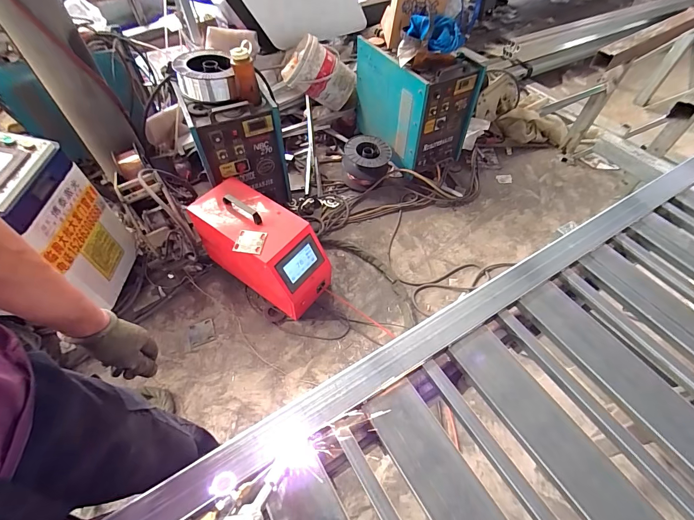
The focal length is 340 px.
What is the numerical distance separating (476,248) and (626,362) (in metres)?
1.278

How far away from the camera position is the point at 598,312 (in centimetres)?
59.1

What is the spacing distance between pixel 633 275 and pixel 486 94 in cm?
184.1

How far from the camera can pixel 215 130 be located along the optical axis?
4.577 ft

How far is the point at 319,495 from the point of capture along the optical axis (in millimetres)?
416

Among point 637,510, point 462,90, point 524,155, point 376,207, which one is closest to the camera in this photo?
point 637,510

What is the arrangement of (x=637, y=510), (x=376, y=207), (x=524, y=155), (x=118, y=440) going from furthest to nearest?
(x=524, y=155)
(x=376, y=207)
(x=118, y=440)
(x=637, y=510)

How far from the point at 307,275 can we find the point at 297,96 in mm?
1363

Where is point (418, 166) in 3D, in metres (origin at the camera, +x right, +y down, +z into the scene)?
(0.403, -0.530, 1.932)

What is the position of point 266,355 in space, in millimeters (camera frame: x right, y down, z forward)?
(-332, 395, 1412)

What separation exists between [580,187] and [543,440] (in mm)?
2027

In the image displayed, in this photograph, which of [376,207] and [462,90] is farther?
[376,207]

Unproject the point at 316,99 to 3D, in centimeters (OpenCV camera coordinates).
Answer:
(-19.2, -100.9, 214.4)

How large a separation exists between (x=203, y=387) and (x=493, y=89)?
2.266 metres

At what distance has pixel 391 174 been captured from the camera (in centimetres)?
203.2

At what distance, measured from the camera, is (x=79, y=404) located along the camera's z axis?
52.5 centimetres

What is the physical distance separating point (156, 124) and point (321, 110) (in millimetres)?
977

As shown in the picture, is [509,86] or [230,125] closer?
[230,125]

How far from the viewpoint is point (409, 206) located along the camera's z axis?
1.927 metres

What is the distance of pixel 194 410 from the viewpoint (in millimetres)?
1271

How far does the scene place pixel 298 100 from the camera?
2205mm

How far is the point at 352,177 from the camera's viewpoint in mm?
2050

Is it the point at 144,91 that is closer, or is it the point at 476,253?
the point at 476,253
